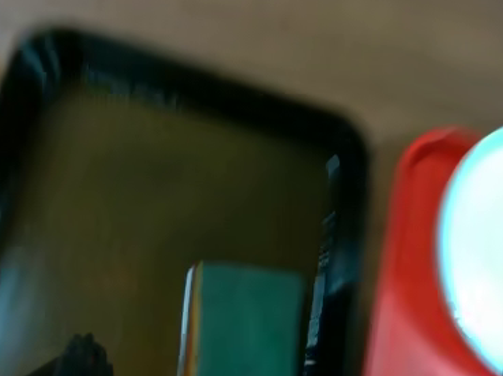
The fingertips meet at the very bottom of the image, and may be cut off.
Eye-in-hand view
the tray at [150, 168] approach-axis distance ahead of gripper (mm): 152
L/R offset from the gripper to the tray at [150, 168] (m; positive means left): 0.085
